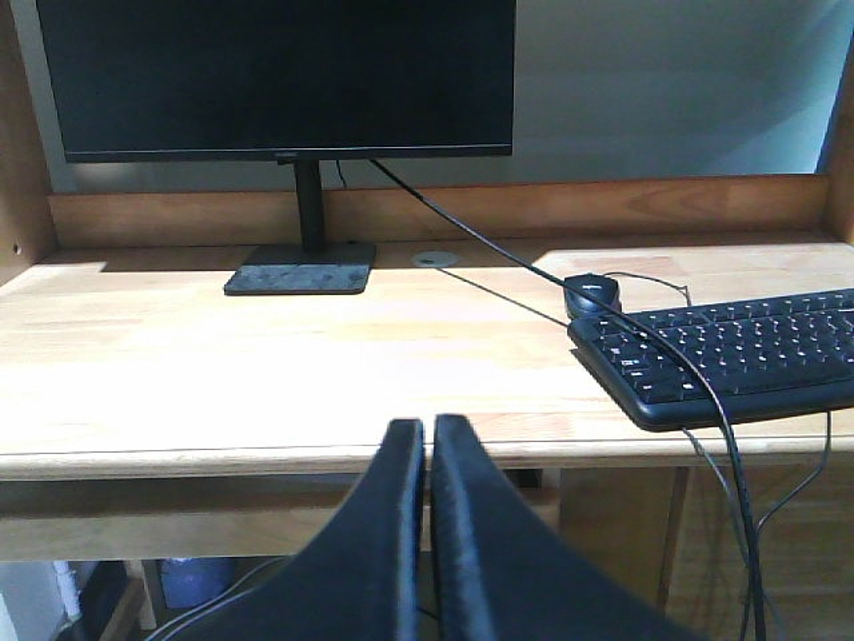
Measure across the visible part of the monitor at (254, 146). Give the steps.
True size ≈ 53.2 cm
Opposite edges: (64, 146), (510, 146)
Size in the image = 510 − 64 = 446 px
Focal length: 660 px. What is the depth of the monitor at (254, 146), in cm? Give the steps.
Depth = focal length × true size ÷ size in the image = 660 × 53.2 ÷ 446 = 78.7 cm
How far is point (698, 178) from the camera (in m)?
0.980
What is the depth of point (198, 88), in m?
0.771
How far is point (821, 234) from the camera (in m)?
0.984
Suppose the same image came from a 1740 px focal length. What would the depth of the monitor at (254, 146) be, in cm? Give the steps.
Depth = focal length × true size ÷ size in the image = 1740 × 53.2 ÷ 446 = 207.6 cm
